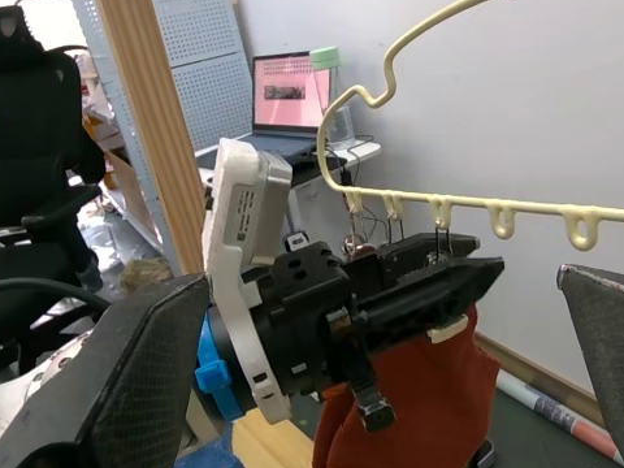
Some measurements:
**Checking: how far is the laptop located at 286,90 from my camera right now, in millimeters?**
About 1416 millimeters

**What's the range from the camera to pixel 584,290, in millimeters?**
About 96 millimeters

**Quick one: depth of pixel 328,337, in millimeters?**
About 211 millimeters

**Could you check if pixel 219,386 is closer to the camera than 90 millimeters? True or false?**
False

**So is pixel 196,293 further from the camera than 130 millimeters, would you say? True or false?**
False

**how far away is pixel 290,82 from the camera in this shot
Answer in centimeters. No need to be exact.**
About 140 centimeters

